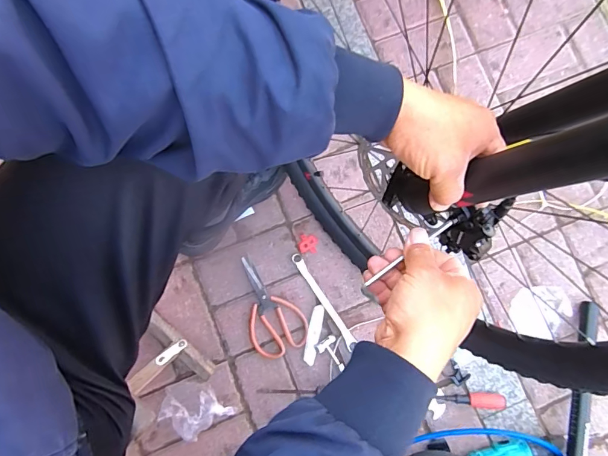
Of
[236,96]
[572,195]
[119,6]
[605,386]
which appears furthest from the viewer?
[572,195]

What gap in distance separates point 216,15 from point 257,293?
604mm

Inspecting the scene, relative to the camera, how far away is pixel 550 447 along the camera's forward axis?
27.40 inches

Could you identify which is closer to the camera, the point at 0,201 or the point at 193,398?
the point at 0,201

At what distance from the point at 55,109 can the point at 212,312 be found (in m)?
0.613

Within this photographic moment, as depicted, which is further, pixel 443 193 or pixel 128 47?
pixel 443 193

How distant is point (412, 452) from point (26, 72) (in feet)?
2.582

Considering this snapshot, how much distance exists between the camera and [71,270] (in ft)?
1.187

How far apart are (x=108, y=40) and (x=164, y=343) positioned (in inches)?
25.58

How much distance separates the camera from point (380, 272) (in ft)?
1.236

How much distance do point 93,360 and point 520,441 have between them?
2.334 feet

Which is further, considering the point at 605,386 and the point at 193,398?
the point at 193,398

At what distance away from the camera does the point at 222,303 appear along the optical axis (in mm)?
806

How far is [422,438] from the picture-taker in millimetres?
738

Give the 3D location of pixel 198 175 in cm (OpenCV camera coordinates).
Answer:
(-7.6, -3.8, 30.4)

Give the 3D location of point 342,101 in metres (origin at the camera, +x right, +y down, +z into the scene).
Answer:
(0.028, -0.091, 0.294)

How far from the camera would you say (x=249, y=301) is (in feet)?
2.643

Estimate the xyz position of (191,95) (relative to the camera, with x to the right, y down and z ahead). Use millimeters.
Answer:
(-67, -80, 253)

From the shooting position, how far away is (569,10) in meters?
0.817

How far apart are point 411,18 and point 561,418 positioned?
850mm

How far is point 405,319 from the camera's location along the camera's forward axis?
315 millimetres

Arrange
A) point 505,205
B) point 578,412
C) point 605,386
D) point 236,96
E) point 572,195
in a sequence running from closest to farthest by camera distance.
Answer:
1. point 236,96
2. point 505,205
3. point 605,386
4. point 578,412
5. point 572,195

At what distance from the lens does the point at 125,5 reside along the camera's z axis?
22.8cm
